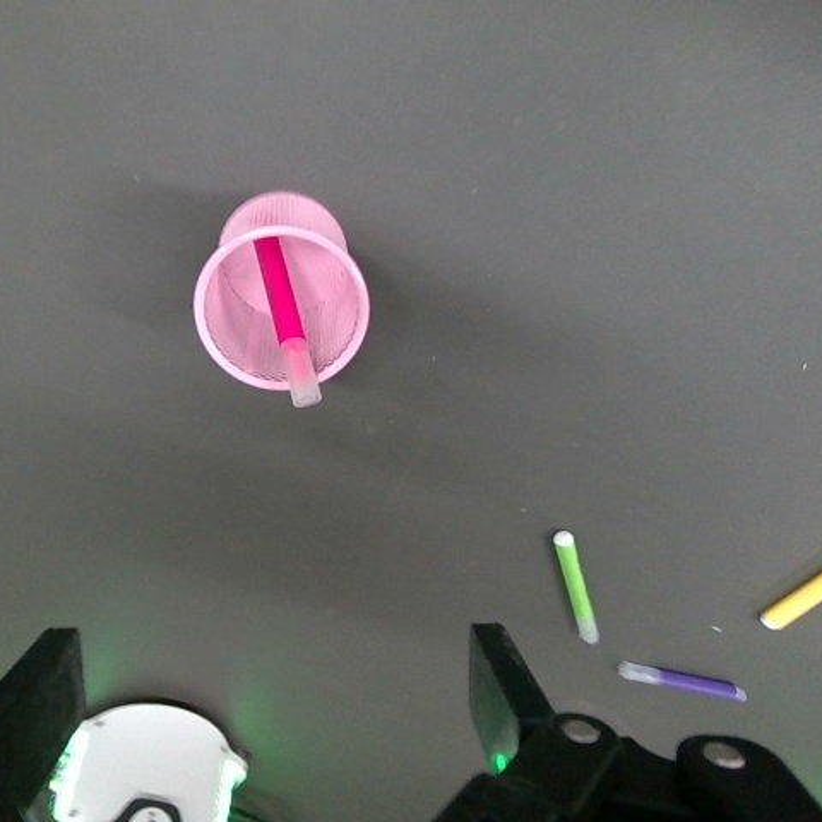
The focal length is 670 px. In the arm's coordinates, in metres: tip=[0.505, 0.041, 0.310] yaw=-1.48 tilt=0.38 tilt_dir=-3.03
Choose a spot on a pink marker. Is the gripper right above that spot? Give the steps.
Pink marker: at (305, 393)
Going straight down, the gripper lands at: (293, 374)
Error right in the image ≈ 0.005 m
Error up in the image ≈ -0.009 m
Image right, in the arm's axes = (cos(yaw), sin(yaw)) = (cos(-1.48), sin(-1.48)) = (0.091, -0.996)
Image up, in the arm's axes = (-sin(yaw), cos(yaw)) = (0.996, 0.091)
Move = error right × image right + error up × image up = 0.005 × (0.091, -0.996) + (-0.009) × (0.996, 0.091) = (-0.009, -0.006) m
Goal = tip + move = (0.505, 0.041) + (-0.009, -0.006) = (0.496, 0.035) m
Length of the move = √((-0.009)² + (-0.006)²) = 0.011 m
Lined up (within 0.02 m)? 0.011 < 0.02, so yes
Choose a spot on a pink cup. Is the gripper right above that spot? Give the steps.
Pink cup: at (233, 315)
Going straight down, the gripper lands at: (293, 374)
Error right in the image ≈ -0.037 m
Error up in the image ≈ 0.006 m
Image right, in the arm's axes = (cos(yaw), sin(yaw)) = (cos(-1.48), sin(-1.48)) = (0.091, -0.996)
Image up, in the arm's axes = (-sin(yaw), cos(yaw)) = (0.996, 0.091)
Move = error right × image right + error up × image up = -0.037 × (0.091, -0.996) + 0.006 × (0.996, 0.091) = (0.003, 0.037) m
Goal = tip + move = (0.505, 0.041) + (0.003, 0.037) = (0.508, 0.078) m
Length of the move = √(0.003² + 0.037²) = 0.037 m
Lined up (within 0.02 m)? 0.037 ≥ 0.02, so no
